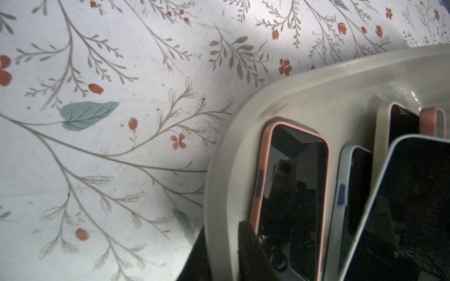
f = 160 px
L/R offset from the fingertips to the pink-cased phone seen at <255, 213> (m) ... 0.024 to the right
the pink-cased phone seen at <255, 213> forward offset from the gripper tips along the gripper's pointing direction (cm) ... 2.2
